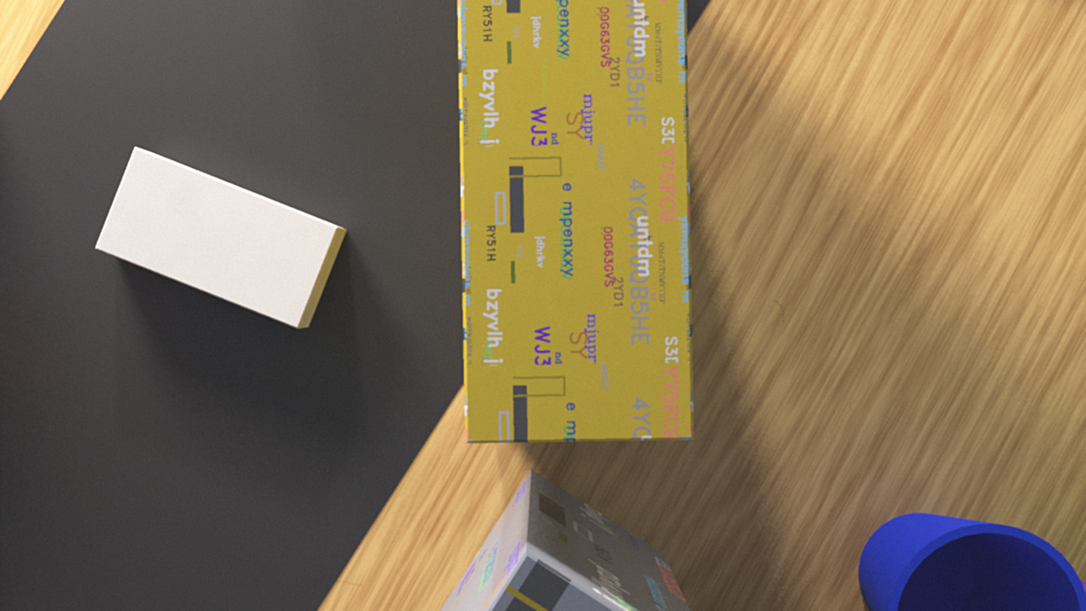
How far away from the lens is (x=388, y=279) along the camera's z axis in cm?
68.5

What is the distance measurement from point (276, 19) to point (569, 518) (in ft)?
0.749

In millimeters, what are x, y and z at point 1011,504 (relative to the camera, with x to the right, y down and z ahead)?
(181, 77, 686)

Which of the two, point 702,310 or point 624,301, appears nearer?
point 624,301

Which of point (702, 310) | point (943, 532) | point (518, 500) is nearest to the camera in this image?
point (943, 532)

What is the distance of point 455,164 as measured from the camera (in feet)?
2.246

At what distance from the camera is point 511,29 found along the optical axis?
0.480 meters

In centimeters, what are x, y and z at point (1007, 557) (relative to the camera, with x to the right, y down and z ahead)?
(16.6, 9.0, 63.5)

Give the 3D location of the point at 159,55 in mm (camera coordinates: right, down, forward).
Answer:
(-148, -96, 684)

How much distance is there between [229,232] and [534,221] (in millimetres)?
208

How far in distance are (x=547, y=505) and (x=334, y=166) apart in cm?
16.8

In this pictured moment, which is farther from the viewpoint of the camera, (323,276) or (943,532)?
(323,276)

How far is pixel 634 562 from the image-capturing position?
598 millimetres

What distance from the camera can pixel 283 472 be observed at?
686 millimetres

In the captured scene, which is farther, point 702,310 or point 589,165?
point 702,310

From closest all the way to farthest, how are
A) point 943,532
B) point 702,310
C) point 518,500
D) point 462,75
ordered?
1. point 462,75
2. point 943,532
3. point 518,500
4. point 702,310

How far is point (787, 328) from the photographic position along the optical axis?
26.99 inches

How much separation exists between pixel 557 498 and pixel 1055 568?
0.571 ft

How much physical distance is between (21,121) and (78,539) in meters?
0.163

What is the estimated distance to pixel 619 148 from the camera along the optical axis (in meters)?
0.480

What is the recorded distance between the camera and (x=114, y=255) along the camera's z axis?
0.655m

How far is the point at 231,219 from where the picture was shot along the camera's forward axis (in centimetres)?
65.5

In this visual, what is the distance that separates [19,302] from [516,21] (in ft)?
0.961
